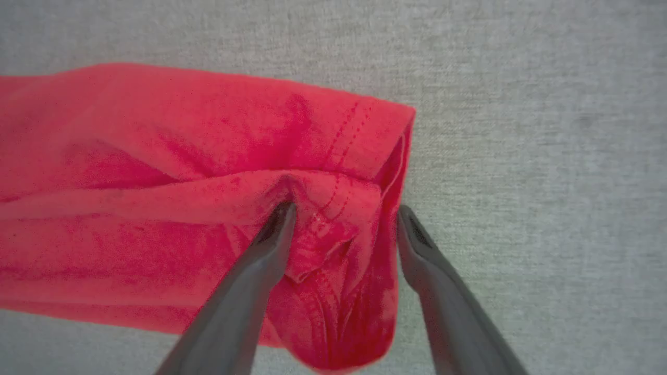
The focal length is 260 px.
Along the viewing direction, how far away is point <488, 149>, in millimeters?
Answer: The camera is 92mm from point <488, 149>.
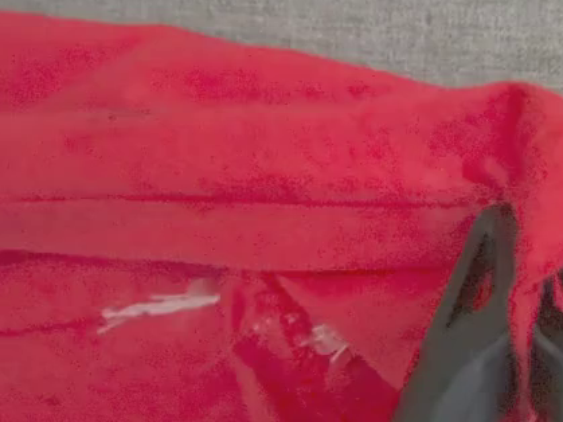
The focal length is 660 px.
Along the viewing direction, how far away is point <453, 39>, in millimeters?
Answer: The camera is 130mm from point <453, 39>.
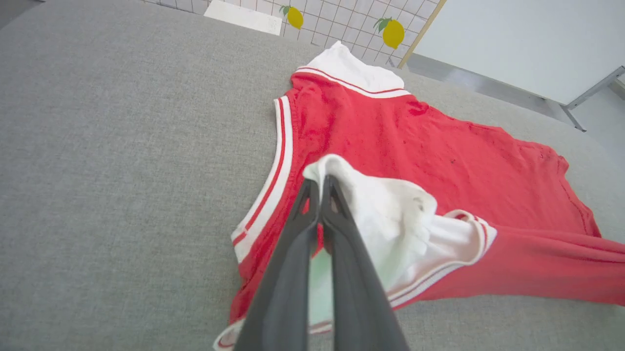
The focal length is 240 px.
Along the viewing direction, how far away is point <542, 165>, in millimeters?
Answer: The camera is 327mm from point <542, 165>.
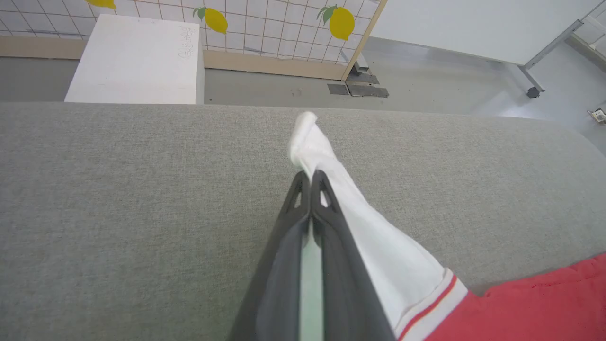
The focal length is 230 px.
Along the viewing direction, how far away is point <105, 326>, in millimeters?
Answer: The camera is 114mm from point <105, 326>.
